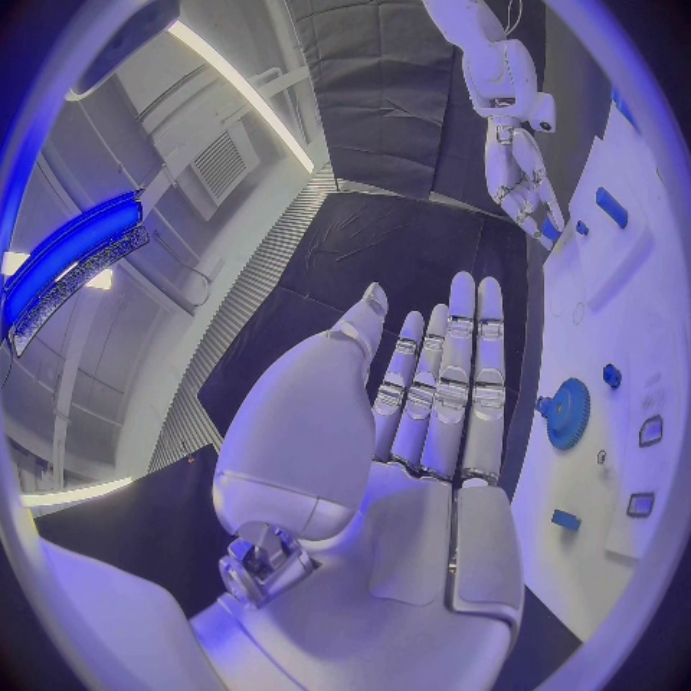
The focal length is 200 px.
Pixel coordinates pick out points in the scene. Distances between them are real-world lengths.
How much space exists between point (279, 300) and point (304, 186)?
1.082 metres

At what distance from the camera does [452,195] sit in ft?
3.285

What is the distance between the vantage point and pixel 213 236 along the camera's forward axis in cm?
162.5

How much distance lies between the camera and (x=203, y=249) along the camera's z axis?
1596mm

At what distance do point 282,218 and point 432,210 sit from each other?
1163mm

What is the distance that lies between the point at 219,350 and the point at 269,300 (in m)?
0.444

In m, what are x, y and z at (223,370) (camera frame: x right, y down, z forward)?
(-0.691, 0.109, 0.949)

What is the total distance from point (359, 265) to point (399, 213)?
399mm

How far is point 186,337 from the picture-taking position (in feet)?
4.203

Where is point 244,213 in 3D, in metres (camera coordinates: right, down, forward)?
(-1.058, -1.075, 1.639)

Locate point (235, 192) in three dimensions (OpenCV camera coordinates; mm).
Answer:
(-1251, -1366, 1691)

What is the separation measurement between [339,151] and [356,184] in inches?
9.99

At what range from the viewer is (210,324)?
123.3 centimetres

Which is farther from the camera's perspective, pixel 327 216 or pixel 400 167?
pixel 327 216

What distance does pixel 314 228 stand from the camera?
124.1cm

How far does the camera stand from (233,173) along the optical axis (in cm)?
151.4

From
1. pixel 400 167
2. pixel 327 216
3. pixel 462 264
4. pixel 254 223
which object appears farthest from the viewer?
pixel 254 223

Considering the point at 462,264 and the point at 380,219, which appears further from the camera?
the point at 380,219

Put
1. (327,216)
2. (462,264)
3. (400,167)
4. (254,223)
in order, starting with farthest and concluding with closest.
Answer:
(254,223) → (327,216) → (400,167) → (462,264)

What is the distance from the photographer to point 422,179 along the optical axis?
0.991 m

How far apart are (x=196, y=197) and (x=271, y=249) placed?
3.585 feet

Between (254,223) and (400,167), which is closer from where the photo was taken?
(400,167)

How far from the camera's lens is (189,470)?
0.620m
